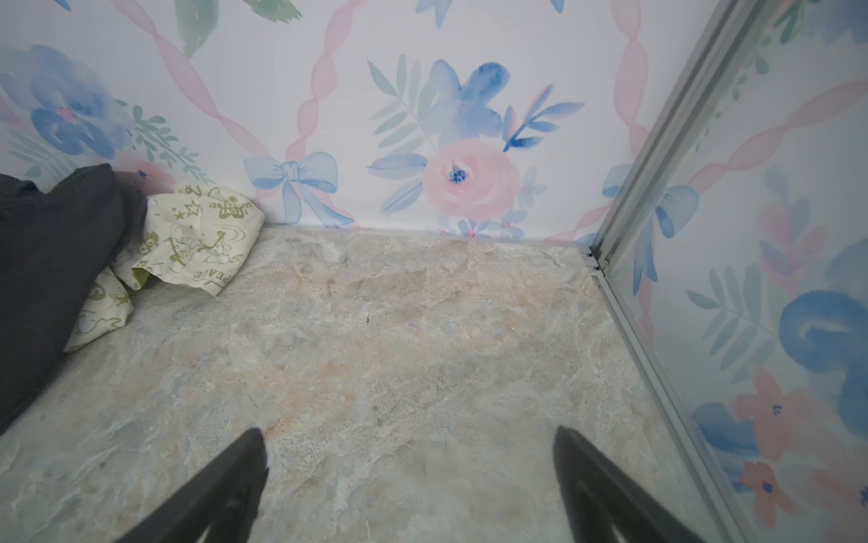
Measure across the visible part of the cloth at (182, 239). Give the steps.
Real size: about 14.1 cm
Edge pixels: (145, 220), (238, 269)
Size in pixels = sqrt((238 - 145)^2 + (269 - 220)^2) = 105 px
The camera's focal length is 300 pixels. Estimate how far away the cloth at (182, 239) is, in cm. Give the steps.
Distance from the camera = focal length * real size / size in pixels = 300 * 14.1 / 105 = 40.3 cm
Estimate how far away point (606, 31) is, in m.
0.335
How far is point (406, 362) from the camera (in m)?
0.334
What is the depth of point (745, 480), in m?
0.293
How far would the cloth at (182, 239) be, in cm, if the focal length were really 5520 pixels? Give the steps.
Distance from the camera = focal length * real size / size in pixels = 5520 * 14.1 / 105 = 741.3 cm
